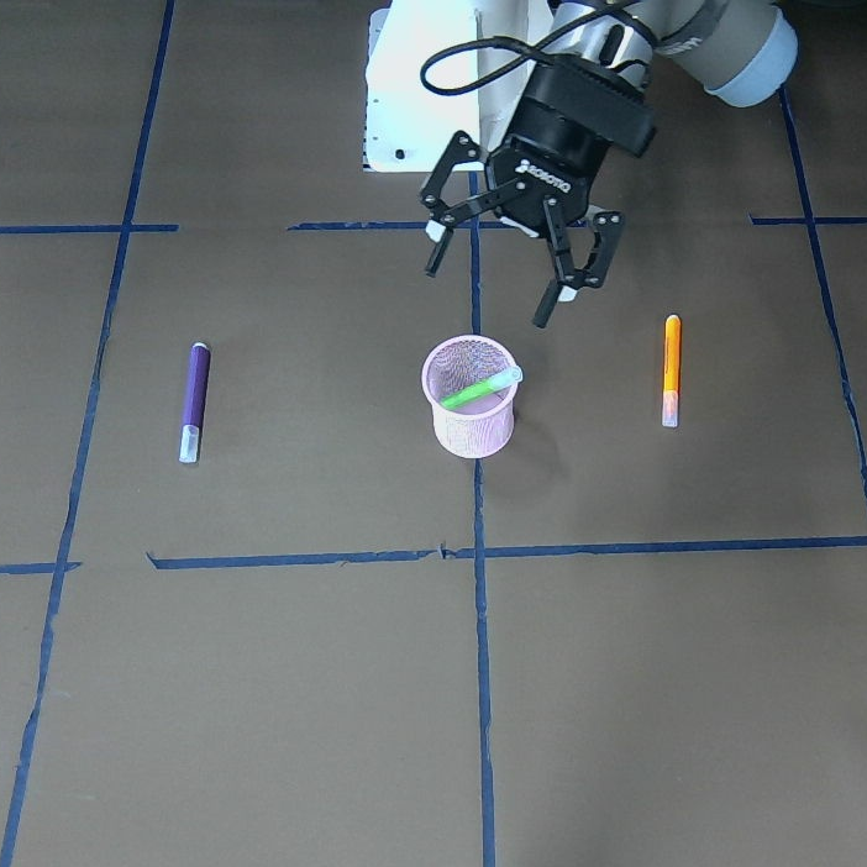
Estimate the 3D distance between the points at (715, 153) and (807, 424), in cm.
37.8
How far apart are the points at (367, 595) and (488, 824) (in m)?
0.23
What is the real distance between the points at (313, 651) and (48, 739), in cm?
23.6
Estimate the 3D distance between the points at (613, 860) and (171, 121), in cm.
95.5
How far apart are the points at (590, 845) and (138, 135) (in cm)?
93.6
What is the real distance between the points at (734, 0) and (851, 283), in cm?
45.0
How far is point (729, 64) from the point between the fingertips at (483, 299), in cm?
26.0
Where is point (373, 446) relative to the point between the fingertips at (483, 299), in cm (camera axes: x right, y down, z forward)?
-12.8, 11.1, 22.5
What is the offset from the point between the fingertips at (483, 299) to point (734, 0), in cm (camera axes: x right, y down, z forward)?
18.5, -21.2, -3.2
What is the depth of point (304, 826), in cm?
72.8
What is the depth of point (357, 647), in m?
0.79
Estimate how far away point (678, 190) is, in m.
1.03
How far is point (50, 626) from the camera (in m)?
0.79
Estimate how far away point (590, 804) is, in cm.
74.7
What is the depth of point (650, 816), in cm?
74.4
